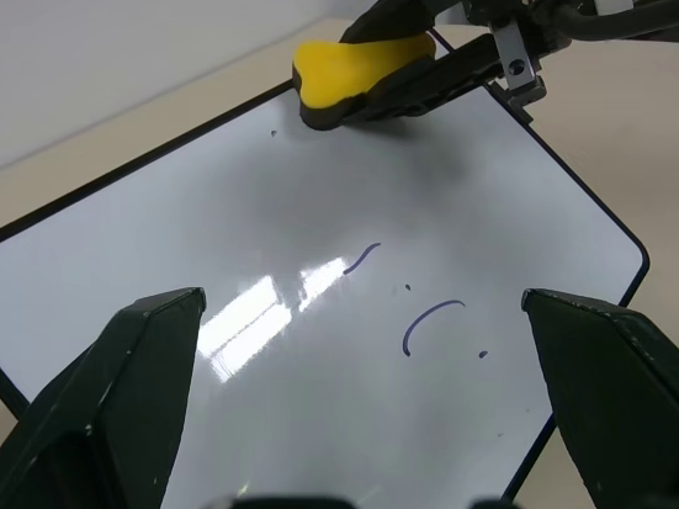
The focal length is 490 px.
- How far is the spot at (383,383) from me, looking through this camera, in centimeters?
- Looks like 20.5 cm.
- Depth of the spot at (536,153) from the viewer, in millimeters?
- Estimated at 298 mm.
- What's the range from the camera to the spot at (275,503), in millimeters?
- It's roughly 57 mm from the lens.
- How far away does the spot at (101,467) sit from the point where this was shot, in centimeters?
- Somewhere near 5.9 cm.
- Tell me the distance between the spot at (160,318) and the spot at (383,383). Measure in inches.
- My estimate is 5.6 in.
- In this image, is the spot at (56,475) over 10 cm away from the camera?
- no
